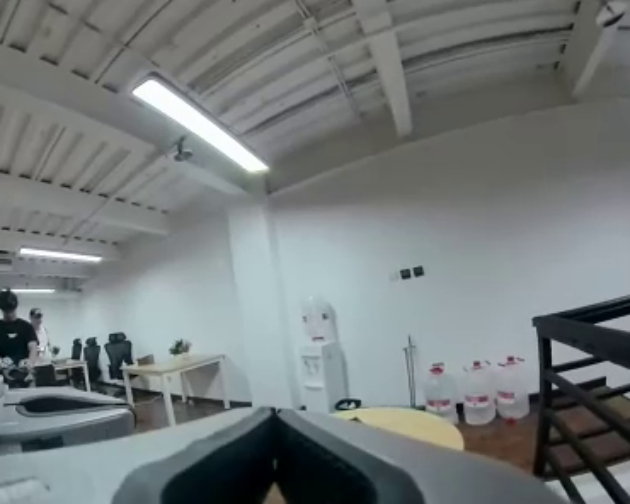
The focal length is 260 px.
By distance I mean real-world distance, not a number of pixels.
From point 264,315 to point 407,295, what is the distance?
54.09 inches

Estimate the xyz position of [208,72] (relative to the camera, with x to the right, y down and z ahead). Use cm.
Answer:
(-69.3, -128.4, 156.2)

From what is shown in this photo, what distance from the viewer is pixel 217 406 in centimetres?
275.0

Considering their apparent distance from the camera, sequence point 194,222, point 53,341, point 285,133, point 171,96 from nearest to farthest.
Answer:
1. point 171,96
2. point 285,133
3. point 194,222
4. point 53,341

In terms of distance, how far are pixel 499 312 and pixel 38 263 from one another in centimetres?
710.4

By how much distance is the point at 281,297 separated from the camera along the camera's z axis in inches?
101.91

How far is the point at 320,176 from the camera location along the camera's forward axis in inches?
104.05

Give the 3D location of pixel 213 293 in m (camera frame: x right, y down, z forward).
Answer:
(-1.251, 0.503, 2.997)

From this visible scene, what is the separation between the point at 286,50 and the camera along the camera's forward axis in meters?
1.56

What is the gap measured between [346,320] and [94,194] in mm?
3192

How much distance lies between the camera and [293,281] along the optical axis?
8.673 ft

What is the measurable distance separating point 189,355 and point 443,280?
302.7 cm

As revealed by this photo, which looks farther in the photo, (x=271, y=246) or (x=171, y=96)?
(x=271, y=246)

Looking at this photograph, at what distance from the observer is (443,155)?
7.408 ft

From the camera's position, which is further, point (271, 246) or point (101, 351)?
point (101, 351)

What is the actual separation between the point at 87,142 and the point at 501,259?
3.65 m

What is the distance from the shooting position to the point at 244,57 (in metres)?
1.53

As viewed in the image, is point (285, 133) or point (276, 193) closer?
point (285, 133)

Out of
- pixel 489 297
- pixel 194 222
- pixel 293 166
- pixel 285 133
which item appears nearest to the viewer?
pixel 489 297

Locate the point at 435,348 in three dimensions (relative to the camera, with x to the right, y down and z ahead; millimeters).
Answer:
(1053, 796, 2061)

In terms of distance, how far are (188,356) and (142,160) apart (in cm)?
232.3

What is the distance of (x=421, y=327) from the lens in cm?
213.6

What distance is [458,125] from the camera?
2.18m
